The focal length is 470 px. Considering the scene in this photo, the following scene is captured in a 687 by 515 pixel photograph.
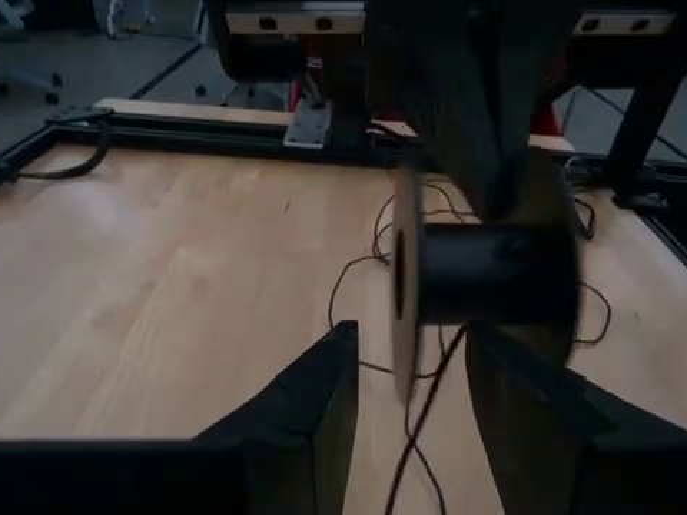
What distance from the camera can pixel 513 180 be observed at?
14.2 centimetres

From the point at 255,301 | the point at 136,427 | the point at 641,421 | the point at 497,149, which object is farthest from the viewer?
the point at 255,301

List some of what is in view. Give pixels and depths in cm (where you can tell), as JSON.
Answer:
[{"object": "cord", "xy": [411, 441]}, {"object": "spool", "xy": [493, 272], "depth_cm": 11.5}]

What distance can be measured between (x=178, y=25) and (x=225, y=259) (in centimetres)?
486.4

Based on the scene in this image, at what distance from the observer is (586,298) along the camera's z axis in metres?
0.415

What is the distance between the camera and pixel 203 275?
41.2cm

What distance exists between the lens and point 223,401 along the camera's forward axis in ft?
1.008

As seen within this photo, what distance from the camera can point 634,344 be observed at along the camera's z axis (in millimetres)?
367

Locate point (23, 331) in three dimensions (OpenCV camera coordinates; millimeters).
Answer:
(-232, 54, 348)

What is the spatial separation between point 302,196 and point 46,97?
3.020 meters

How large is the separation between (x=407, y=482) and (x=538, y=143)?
59.9 centimetres

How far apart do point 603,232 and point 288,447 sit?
1.835 ft

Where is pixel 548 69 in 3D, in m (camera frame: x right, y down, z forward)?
(0.071, -0.065, 0.156)

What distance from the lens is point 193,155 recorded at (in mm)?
612

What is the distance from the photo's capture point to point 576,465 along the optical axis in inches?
2.29

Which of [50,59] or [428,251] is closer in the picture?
[428,251]

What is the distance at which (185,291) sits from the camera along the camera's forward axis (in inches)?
15.49

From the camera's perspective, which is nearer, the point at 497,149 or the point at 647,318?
the point at 497,149
